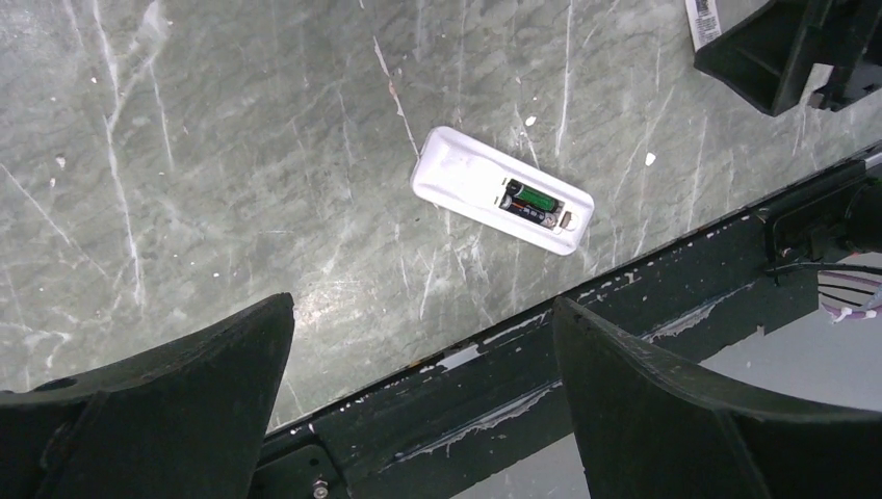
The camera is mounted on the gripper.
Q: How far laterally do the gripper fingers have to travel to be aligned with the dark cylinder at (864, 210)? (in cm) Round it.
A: Roughly 37 centimetres to the right for the dark cylinder at (864, 210).
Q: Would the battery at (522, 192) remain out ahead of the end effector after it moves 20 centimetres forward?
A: nope
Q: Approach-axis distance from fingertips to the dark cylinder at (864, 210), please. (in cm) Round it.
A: About 19 centimetres along the axis.
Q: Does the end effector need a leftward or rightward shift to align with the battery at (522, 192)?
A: I'm going with right.
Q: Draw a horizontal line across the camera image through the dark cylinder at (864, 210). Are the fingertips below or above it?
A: The fingertips appear below the dark cylinder at (864, 210) in the camera image.
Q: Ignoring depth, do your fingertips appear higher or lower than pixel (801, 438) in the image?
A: The fingertips are higher in the image.
